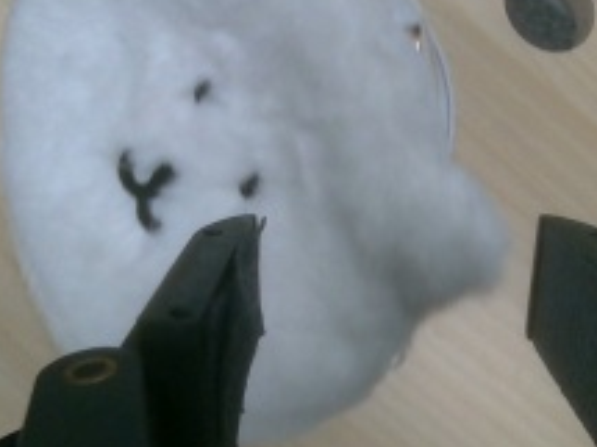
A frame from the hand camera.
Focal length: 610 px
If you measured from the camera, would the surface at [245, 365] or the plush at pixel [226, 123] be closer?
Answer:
The surface at [245, 365] is the nearer one.
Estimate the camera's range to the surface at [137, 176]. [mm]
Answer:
Depth: 159 millimetres.
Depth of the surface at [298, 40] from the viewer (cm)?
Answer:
Its depth is about 12.7 centimetres.
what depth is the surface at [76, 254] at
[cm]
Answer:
I'd estimate 16.2 centimetres.
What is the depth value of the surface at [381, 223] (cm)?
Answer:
The camera is 12.3 centimetres from the surface at [381, 223].
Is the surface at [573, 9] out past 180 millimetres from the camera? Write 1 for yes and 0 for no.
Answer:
1
